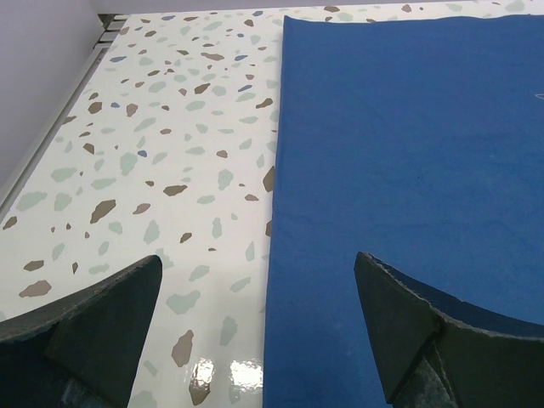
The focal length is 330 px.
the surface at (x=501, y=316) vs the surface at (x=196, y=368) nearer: the surface at (x=501, y=316)
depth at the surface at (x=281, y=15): 425 mm
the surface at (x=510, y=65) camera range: 327 mm
